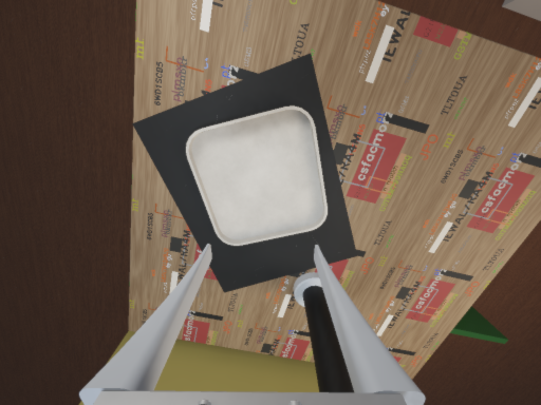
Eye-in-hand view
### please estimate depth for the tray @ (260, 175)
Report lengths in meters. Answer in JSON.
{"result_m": 0.394}

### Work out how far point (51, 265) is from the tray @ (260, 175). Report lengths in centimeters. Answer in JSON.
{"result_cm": 171.8}

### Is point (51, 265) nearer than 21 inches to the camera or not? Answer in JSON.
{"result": false}

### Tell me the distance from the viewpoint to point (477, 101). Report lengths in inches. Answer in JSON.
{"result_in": 13.9}

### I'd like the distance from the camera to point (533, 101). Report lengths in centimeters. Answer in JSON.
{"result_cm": 35.4}

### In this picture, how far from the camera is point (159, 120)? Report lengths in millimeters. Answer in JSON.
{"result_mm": 362}

